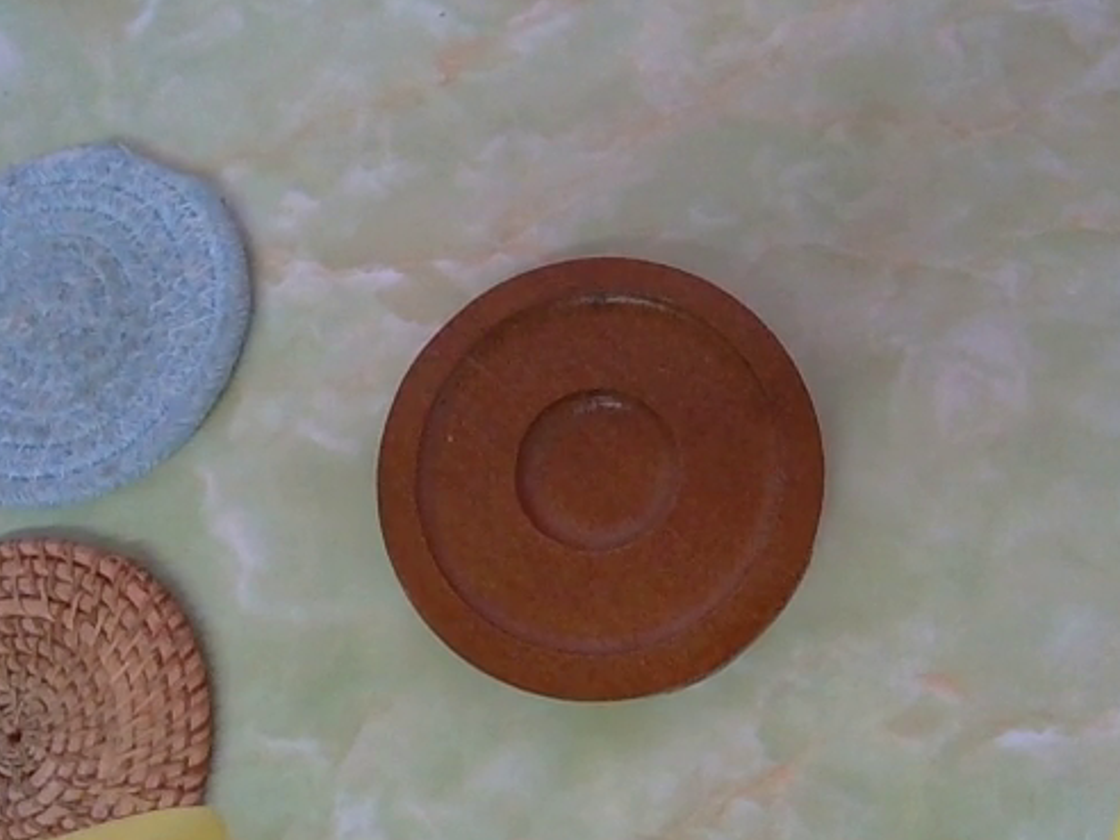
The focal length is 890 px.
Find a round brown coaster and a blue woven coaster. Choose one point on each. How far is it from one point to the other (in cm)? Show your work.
Round brown coaster: at (599, 481), depth ≈ 21.9 cm
Blue woven coaster: at (69, 322), depth ≈ 24.4 cm
Difference in the image plane ≈ 15.6 cm
Depth difference = 24.4 - 21.9 = 2.5 cm
Total distance = √(difference in the image plane² + depth difference²) = √(15.6² + 2.5²) = 15.8 cm
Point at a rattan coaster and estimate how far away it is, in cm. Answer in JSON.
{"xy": [46, 700], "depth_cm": 22.6}
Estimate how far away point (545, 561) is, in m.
0.215
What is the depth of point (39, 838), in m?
0.219
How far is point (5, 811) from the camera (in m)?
0.222
